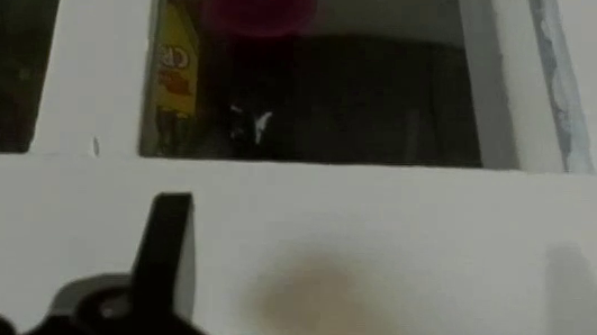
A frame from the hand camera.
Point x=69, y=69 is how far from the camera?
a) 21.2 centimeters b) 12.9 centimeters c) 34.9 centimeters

a

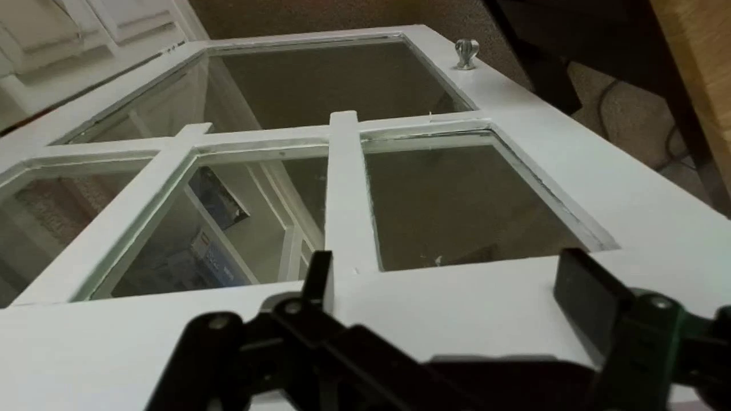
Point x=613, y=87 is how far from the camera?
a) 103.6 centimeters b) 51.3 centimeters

a

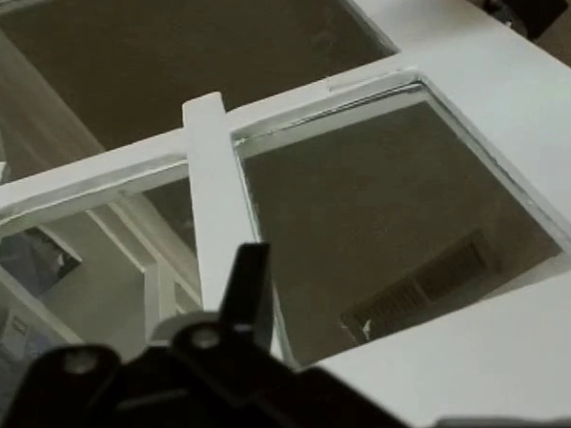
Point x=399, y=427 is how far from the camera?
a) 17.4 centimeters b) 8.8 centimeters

b

